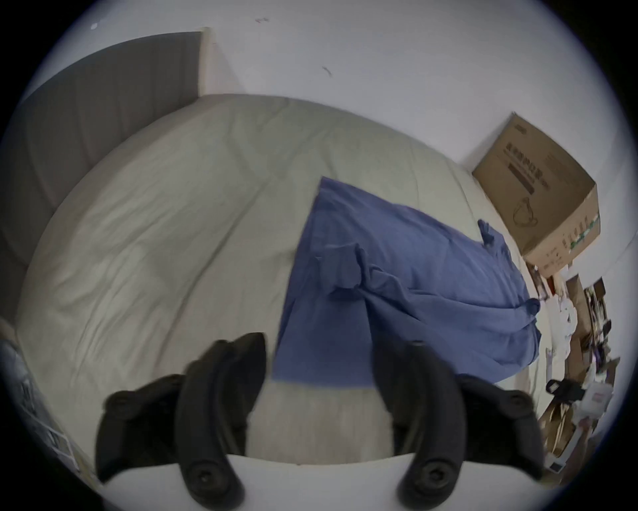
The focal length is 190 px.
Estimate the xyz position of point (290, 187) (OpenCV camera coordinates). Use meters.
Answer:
(-0.045, -0.109, 0.285)

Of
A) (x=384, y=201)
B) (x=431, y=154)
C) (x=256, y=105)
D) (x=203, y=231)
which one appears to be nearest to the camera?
(x=203, y=231)

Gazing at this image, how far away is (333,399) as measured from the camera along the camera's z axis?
14.4 centimetres

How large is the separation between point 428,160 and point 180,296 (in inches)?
31.91

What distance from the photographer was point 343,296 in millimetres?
204

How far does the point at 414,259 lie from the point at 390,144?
0.495m

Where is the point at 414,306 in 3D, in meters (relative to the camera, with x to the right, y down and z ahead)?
(0.120, 0.063, 0.214)

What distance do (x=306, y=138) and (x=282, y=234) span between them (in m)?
0.318

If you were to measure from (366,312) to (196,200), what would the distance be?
274 mm

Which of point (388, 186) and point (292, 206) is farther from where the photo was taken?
point (388, 186)

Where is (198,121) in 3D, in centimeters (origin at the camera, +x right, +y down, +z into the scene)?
(-35.3, -39.5, 38.6)

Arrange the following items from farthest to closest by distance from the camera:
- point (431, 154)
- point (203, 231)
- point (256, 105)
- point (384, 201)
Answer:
point (431, 154) > point (256, 105) > point (384, 201) > point (203, 231)

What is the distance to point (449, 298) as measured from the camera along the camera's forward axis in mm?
239

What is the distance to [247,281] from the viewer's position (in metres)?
0.188

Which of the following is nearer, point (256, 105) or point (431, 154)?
point (256, 105)

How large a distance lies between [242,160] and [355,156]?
10.25 inches

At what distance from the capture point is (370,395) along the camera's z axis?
152 millimetres

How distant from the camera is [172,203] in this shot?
0.217 meters

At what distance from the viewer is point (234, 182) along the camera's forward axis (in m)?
0.265

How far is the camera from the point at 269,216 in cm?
24.3

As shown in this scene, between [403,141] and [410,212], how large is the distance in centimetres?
51.4

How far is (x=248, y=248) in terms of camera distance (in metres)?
0.210

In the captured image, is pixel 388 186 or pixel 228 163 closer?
pixel 228 163
